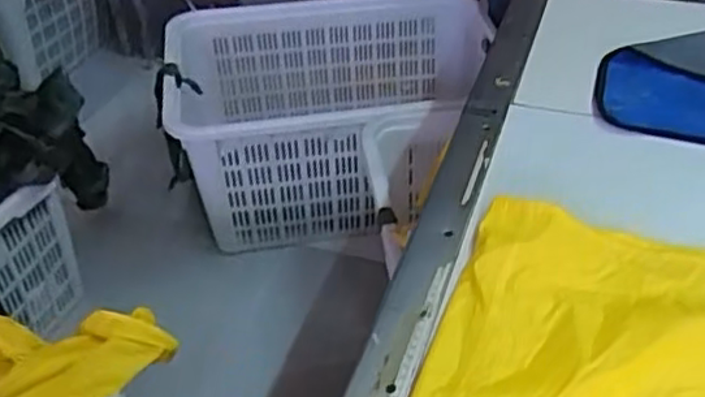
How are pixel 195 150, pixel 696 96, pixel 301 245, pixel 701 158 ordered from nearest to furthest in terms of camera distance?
pixel 701 158 < pixel 696 96 < pixel 195 150 < pixel 301 245

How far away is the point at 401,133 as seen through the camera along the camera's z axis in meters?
1.78

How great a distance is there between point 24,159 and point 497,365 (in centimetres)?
116.3

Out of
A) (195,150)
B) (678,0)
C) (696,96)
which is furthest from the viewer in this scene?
(195,150)

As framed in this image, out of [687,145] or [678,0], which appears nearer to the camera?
[687,145]

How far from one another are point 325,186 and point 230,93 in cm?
56.9

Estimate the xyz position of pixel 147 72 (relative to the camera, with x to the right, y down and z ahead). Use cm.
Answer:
(-67.2, -41.8, 269.4)

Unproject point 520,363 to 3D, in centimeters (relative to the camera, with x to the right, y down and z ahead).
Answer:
(13.1, 12.9, 60.5)

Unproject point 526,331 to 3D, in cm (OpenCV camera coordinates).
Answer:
(14.2, 10.8, 63.2)

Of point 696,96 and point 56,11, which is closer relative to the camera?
point 696,96

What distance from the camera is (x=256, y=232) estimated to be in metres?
1.97

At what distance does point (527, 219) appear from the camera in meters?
0.70

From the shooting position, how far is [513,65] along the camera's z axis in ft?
3.33

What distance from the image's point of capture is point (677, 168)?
82.0cm

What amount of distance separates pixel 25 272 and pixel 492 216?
1228 mm

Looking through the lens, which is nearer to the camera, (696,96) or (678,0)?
(696,96)

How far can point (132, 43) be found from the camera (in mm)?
2610

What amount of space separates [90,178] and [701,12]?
1.30m

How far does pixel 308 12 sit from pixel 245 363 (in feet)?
3.28

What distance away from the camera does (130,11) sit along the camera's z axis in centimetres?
251.5

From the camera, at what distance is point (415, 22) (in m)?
2.34

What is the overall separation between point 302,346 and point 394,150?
69.7 centimetres

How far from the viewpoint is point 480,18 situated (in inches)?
91.24
